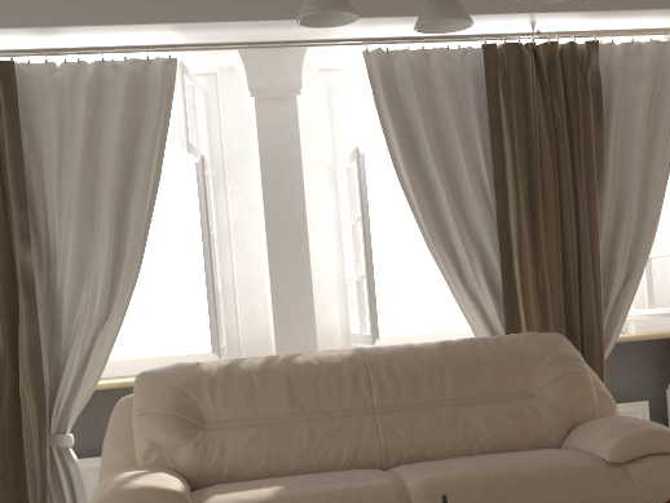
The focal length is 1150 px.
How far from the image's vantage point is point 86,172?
502 cm

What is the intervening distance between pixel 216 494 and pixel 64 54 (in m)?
2.18

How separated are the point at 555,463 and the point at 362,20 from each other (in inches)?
86.7

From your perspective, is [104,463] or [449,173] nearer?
[104,463]

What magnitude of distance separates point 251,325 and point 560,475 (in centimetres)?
233

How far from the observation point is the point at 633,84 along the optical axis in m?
5.41

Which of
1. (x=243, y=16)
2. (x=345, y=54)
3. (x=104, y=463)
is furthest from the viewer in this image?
(x=345, y=54)

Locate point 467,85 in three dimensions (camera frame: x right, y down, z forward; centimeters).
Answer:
(61, -75, 528)

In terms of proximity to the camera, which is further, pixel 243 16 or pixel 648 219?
pixel 648 219

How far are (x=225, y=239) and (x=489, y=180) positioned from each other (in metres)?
1.45

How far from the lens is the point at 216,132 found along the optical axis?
5.94m

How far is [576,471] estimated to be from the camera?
3845mm

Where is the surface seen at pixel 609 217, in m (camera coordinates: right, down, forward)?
(1.29, -0.16, 5.36)

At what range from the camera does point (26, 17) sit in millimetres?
4856

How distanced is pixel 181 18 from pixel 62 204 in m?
0.93

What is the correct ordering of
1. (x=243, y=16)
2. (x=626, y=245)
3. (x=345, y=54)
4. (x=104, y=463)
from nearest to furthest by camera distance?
1. (x=104, y=463)
2. (x=243, y=16)
3. (x=626, y=245)
4. (x=345, y=54)

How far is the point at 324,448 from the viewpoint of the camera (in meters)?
4.22

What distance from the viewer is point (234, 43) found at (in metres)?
5.07

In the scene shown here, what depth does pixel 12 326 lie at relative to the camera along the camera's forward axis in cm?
493

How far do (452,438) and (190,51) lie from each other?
207 centimetres

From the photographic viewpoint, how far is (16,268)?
4969 mm

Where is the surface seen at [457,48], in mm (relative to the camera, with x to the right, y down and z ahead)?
(559, -919, 5279)

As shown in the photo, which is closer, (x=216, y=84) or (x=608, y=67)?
(x=608, y=67)
